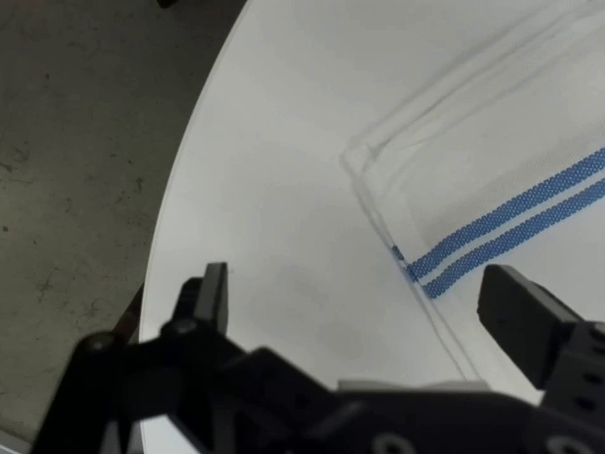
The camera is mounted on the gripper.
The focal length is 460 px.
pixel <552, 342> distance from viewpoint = 13.1 centimetres
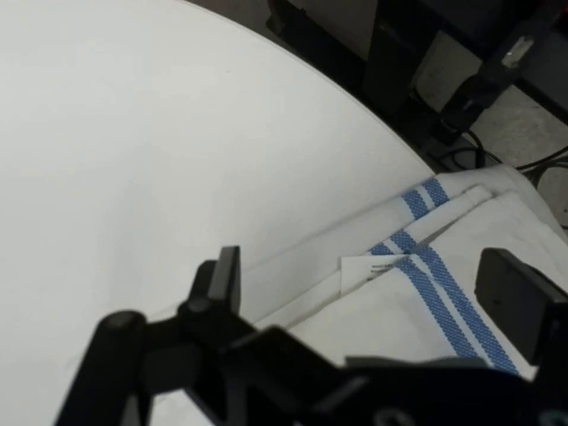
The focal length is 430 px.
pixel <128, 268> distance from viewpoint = 30.7 centimetres
